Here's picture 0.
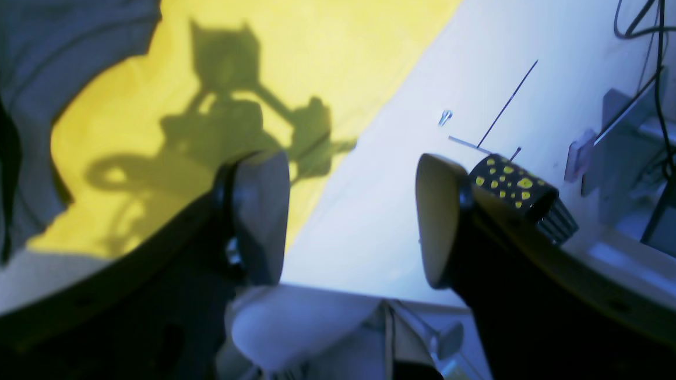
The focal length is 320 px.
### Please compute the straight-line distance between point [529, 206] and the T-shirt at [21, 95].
48.7 cm.

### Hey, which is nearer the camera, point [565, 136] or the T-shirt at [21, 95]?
The T-shirt at [21, 95].

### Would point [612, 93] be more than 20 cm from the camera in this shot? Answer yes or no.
Yes.

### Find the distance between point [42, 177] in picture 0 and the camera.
20.4 cm.

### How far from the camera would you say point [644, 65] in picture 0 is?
57.3 cm.

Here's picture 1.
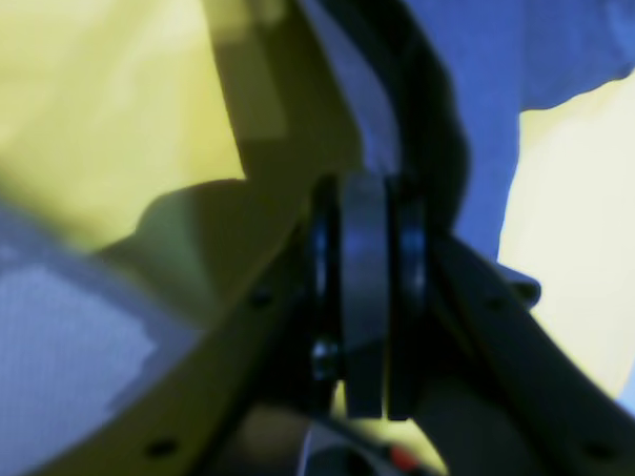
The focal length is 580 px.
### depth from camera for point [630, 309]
34.5 cm.

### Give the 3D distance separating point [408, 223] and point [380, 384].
2.8 cm.

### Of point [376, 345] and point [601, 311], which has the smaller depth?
Point [376, 345].

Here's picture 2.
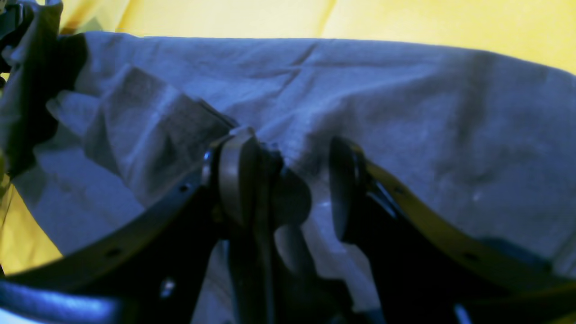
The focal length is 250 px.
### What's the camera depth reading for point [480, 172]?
11.1 cm.

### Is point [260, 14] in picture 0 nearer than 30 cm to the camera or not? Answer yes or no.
Yes.

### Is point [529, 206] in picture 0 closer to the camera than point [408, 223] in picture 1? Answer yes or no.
No.

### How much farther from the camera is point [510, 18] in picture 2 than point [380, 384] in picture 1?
2.9 cm.

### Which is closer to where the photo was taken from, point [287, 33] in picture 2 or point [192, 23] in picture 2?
Point [287, 33] in picture 2.

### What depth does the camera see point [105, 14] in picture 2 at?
28.9 cm.

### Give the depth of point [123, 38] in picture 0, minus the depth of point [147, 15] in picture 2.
-7.2 cm.

